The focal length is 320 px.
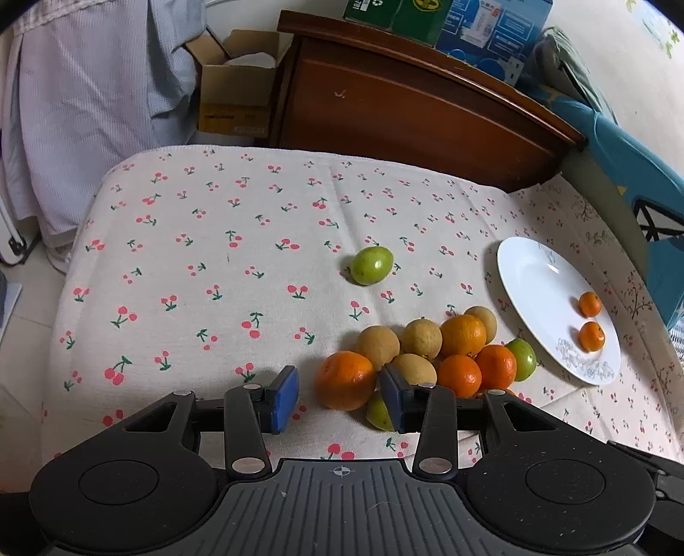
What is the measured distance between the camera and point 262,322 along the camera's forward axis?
0.193m

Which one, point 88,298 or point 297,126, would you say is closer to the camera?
point 88,298

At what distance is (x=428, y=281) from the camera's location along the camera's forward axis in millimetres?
263

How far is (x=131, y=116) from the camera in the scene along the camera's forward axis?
0.350 metres

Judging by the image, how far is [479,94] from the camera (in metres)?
0.340

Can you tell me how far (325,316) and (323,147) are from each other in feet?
0.959

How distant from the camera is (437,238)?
308 millimetres

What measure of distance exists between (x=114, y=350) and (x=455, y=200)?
1.274ft

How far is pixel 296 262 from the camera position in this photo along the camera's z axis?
0.233m

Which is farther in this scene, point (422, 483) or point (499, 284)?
point (499, 284)

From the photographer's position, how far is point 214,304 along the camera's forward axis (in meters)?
0.191

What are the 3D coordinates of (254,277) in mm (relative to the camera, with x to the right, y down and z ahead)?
(-61, -12, 213)

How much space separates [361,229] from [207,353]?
171 millimetres

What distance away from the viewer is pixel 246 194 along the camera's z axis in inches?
10.51

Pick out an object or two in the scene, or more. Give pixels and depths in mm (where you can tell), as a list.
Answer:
- blue chair (633, 171)
- wooden headboard (406, 107): 362 mm
- cardboard box (240, 94): 430 mm

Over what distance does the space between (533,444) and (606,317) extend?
1.275 ft

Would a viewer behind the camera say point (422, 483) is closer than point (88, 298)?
Yes

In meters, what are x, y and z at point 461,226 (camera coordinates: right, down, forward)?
(0.134, -0.079, 0.340)
